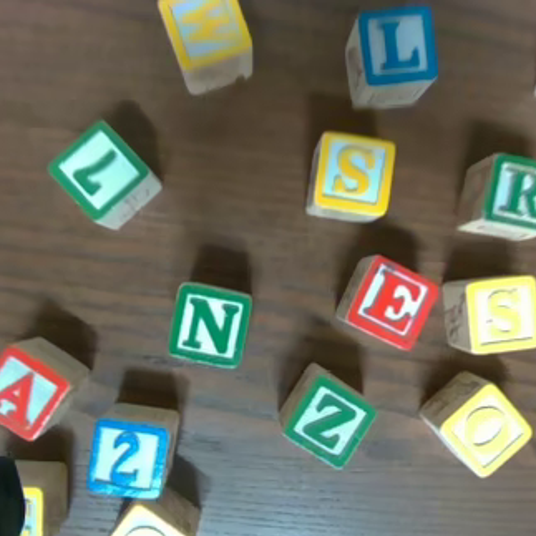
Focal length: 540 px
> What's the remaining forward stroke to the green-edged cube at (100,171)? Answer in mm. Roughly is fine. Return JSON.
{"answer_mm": 141}
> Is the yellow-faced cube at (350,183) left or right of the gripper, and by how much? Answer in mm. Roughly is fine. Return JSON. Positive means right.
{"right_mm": 29}
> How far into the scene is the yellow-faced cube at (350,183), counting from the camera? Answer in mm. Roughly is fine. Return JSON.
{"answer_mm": 217}
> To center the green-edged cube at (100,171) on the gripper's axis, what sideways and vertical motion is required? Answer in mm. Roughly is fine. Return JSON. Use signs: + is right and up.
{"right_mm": -70, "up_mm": 24}
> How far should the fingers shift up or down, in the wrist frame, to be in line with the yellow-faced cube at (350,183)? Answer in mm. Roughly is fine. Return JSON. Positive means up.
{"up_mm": 19}
